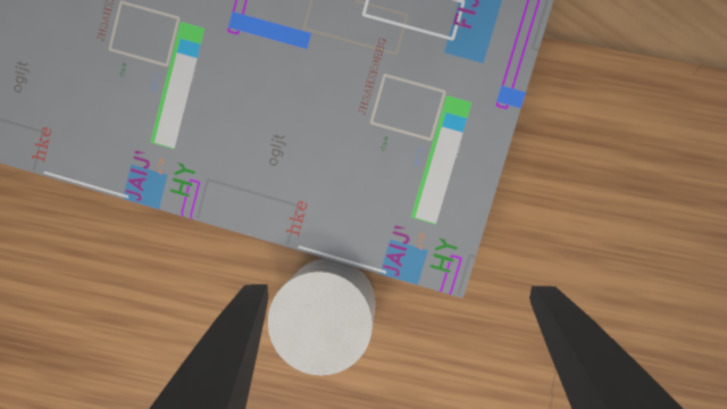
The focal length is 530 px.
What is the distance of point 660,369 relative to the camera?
19.9cm

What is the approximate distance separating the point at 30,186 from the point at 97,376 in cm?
8.0

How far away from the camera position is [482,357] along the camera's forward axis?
0.20 m

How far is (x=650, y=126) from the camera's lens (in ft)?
0.64

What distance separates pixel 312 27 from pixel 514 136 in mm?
82

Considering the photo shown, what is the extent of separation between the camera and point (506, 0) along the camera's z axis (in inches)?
6.78

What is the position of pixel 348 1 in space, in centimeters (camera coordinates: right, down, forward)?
(-0.5, -6.7, 17.5)

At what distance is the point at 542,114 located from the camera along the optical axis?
0.20 m

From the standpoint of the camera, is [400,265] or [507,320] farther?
[507,320]

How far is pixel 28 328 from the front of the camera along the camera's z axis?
0.21 m

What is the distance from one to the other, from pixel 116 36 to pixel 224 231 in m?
0.08

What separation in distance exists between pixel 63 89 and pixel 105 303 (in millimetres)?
83

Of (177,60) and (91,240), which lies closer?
(177,60)

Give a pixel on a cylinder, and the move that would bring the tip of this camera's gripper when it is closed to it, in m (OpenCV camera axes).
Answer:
(323, 317), offset (-0.022, 0.017, 0.051)

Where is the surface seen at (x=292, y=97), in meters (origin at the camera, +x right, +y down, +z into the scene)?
(-0.024, -0.036, 0.178)

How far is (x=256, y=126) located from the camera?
0.590 ft

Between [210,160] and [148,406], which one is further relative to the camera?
[148,406]

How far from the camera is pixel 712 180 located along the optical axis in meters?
0.19
